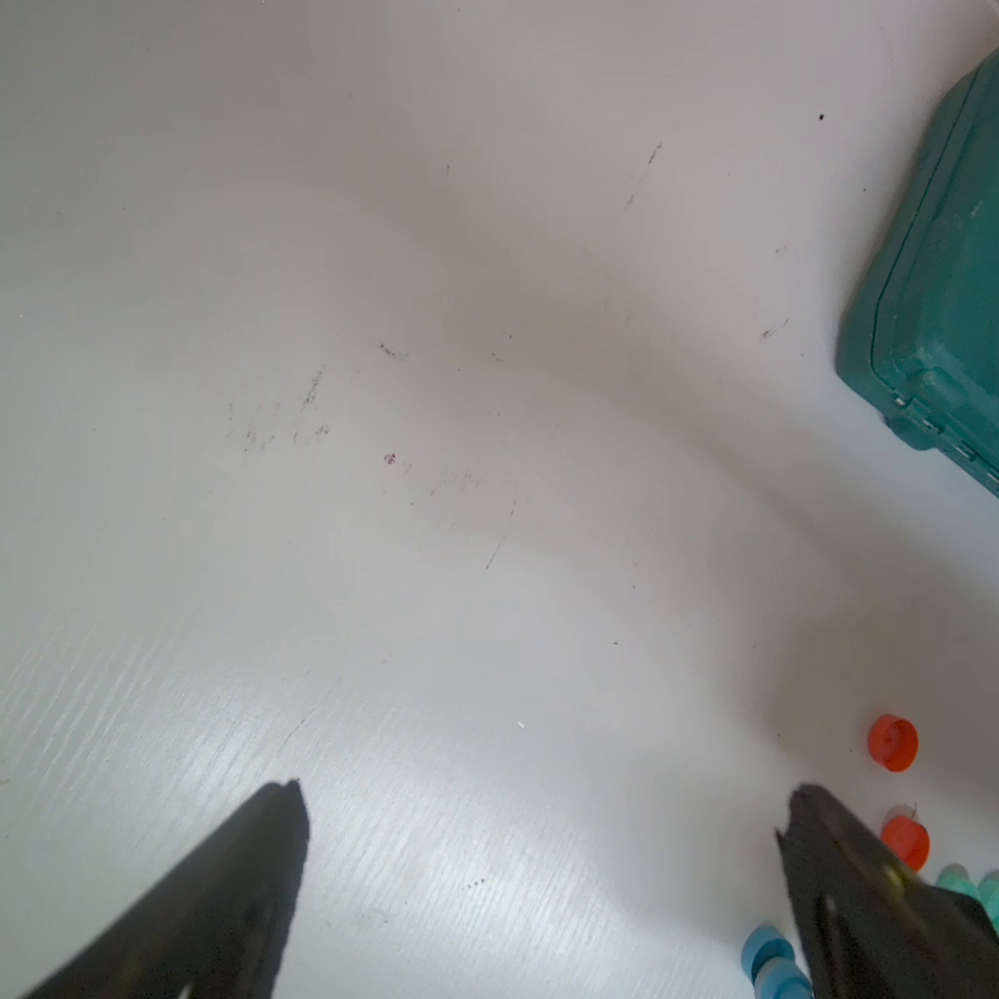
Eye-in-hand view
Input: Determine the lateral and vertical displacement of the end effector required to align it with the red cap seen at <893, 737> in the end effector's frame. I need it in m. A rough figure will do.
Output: 0.19 right, 0.16 down
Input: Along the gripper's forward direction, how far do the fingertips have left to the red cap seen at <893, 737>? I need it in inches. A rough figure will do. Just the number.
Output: 6
